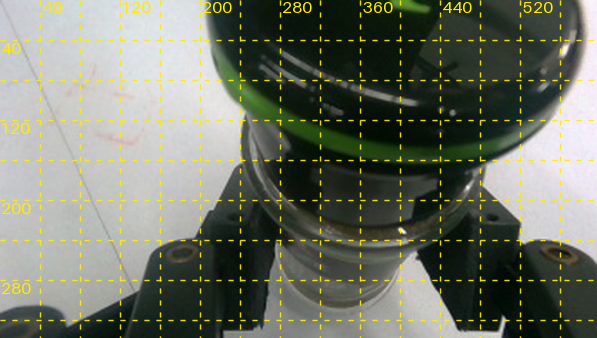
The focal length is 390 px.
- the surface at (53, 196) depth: 6 inches.
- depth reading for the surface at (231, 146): 7 inches.
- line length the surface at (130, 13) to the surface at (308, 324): 7 inches.
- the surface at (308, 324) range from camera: 5 inches.
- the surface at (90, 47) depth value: 8 inches.
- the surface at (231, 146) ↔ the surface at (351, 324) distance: 3 inches.
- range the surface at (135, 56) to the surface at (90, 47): 1 inch.
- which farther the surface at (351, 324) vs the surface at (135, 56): The surface at (135, 56).
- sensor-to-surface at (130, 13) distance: 8 inches.
